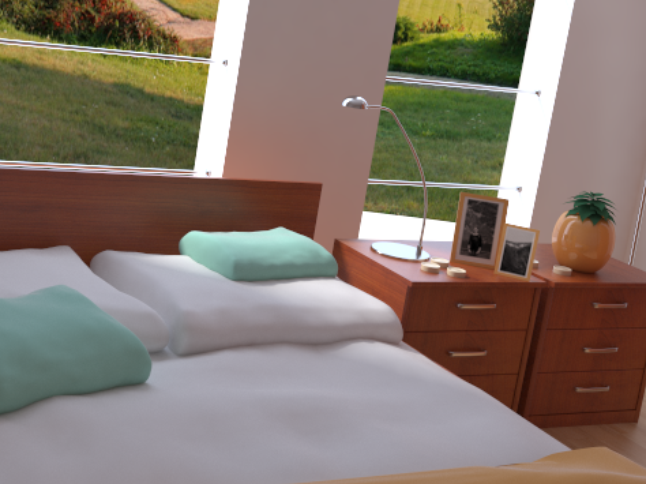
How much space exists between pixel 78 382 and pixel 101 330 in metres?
0.14

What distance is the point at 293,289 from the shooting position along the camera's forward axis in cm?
294

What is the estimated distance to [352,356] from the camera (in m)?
2.80

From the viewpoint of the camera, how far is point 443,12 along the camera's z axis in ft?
19.1

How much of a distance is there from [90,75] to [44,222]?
250cm

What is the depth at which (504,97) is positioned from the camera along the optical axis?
5991 millimetres

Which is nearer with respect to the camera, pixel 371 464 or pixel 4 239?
pixel 371 464

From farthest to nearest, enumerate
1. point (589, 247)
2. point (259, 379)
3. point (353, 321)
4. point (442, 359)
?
1. point (589, 247)
2. point (442, 359)
3. point (353, 321)
4. point (259, 379)

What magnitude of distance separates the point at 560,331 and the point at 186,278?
1125 mm

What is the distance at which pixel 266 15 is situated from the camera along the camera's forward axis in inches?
136

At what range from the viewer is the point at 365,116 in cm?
373

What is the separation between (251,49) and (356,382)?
1184mm

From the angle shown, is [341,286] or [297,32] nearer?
[341,286]

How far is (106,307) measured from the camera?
2.62m

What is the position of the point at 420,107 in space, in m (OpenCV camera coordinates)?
(0.47, -0.66, 5.93)

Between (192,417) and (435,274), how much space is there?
1079mm

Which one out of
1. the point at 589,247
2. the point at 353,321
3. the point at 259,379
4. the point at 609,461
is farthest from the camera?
the point at 589,247

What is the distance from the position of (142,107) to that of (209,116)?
2008mm

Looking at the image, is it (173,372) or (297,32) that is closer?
(173,372)

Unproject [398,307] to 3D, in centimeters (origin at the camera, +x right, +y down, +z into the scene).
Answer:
(19, 16, 312)

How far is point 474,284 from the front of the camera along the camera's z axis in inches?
125

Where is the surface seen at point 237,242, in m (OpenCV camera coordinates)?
(-0.21, 0.00, 3.01)

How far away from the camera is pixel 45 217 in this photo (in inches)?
119
